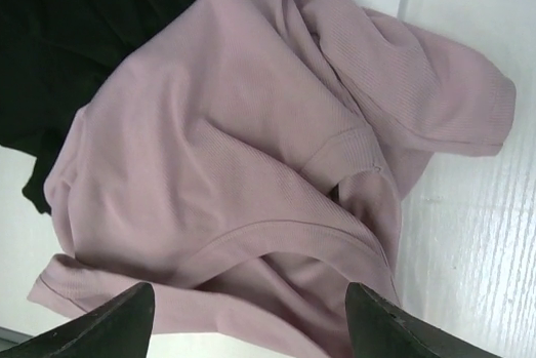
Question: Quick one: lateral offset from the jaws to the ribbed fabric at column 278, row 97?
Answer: Right by 1.6 centimetres

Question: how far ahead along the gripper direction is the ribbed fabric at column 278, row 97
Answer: About 14.6 centimetres

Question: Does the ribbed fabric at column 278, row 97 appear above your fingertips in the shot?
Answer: Yes

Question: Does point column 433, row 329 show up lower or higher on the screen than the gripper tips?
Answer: Lower

